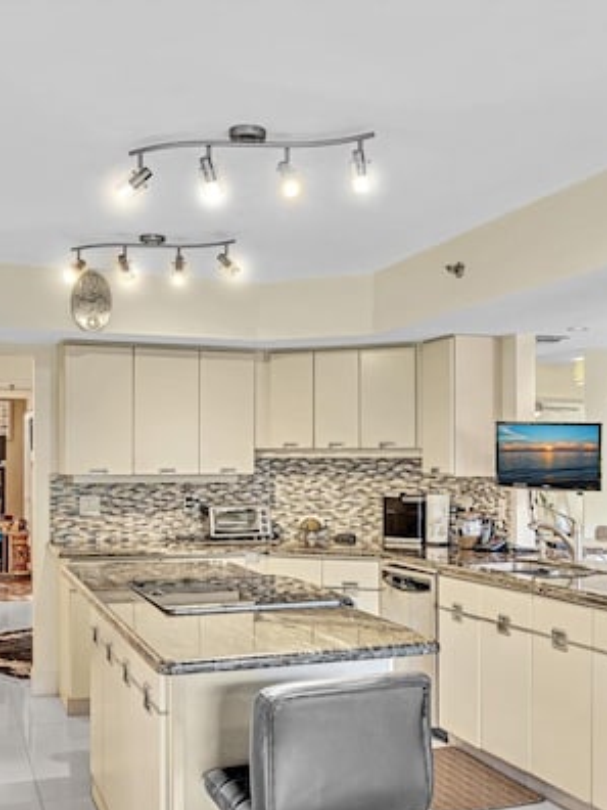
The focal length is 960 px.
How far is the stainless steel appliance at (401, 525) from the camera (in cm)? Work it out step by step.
Edges: (403, 493), (403, 548)
Physical size ≈ 33.4 cm
Size in the image = 548 - 493 = 55 px
Distance from the camera = focal length · physical size / size in the image = 960 · 33.4 / 55 = 583.0 cm
